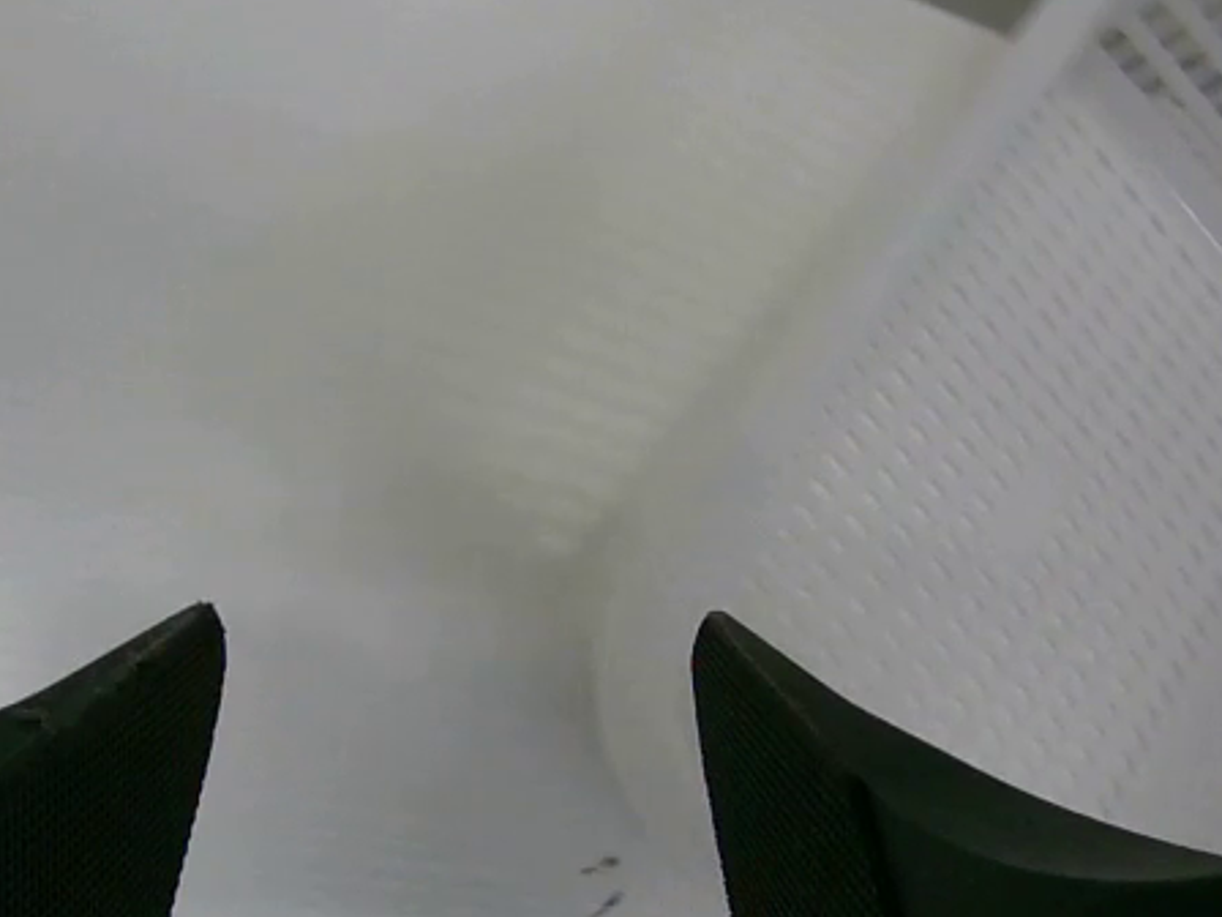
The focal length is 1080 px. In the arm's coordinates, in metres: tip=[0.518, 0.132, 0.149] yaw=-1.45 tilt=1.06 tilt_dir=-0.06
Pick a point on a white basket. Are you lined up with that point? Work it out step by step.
White basket: at (1026, 492)
Spot straight below the gripper: (318, 650)
Offset right in the image ~ 0.231 m
Offset up in the image ~ 0.055 m
Image right, in the arm's axes = (cos(yaw), sin(yaw)) = (cos(-1.45), sin(-1.45)) = (0.121, -0.993)
Image up, in the arm's axes = (-sin(yaw), cos(yaw)) = (0.993, 0.121)
Move = offset right * image right + offset up * image up = 0.231 * (0.121, -0.993) + 0.055 * (0.993, 0.121) = (0.083, -0.223) m
Target = tip + move = (0.518, 0.132) + (0.083, -0.223) = (0.601, -0.091) m
Length of the move = sqrt(0.083**2 + (-0.223)**2) = 0.238 m
Lined up (within 0.02 m)? 0.238 >= 0.02, so no
